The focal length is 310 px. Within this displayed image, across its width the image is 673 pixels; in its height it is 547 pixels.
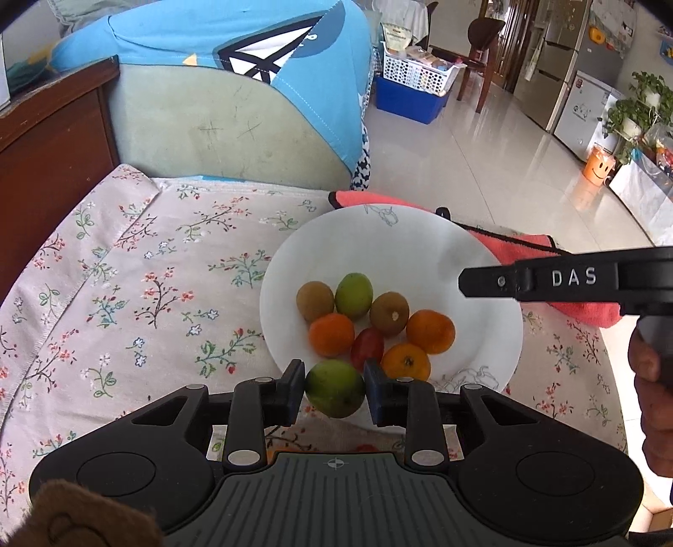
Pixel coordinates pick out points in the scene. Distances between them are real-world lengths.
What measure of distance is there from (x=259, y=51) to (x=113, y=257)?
0.834ft

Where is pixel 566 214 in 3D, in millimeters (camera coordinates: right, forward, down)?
(1085, 1160, -361)

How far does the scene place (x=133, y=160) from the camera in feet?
1.098

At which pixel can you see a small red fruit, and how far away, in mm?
[367,347], 195 mm

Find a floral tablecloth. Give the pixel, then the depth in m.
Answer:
(126, 274), 0.243 m

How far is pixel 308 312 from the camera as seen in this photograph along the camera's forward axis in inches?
8.49

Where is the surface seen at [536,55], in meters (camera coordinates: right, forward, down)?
(2.117, 2.104, -2.503)

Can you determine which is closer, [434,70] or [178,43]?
[178,43]

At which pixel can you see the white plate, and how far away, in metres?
[400,244], 0.279 metres

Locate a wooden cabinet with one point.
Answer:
(51, 147)

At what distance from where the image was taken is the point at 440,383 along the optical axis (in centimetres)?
20.2

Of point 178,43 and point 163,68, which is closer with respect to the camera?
point 178,43

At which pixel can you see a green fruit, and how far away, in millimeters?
(335, 400), 132 millimeters

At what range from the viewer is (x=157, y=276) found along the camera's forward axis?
245 mm

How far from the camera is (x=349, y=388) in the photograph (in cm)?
13.3

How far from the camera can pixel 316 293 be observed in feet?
0.715

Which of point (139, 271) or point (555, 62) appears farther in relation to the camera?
point (555, 62)

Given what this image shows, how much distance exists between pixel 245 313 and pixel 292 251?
6.4 centimetres

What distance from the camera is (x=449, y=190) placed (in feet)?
3.475

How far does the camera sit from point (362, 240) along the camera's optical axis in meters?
0.278

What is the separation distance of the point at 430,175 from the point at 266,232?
0.996m

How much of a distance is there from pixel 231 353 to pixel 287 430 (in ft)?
0.223
